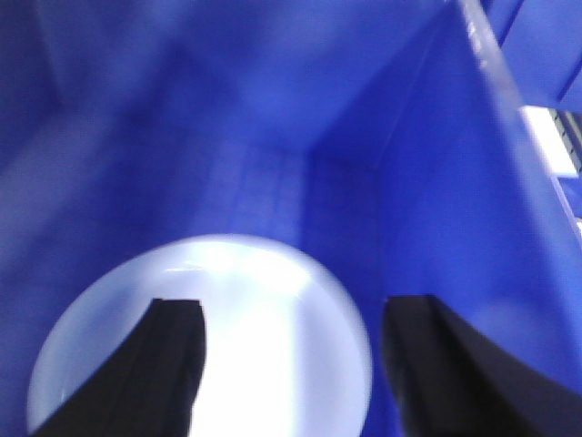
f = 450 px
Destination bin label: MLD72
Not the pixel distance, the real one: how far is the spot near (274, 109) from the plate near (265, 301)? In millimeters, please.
The distance from the spot near (274, 109) to the plate near (265, 301) is 181 millimetres.
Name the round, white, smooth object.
A white plate or shallow dish
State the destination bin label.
MLD72
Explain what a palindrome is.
A palindrome is a word or phrase that reads the same forwards and backwards.
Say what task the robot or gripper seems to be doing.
It seems to be reaching into a container to pick up or set down a round item.
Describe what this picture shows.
Two dark gripper fingers are held over a round white plate-like object inside a deep blue bin.
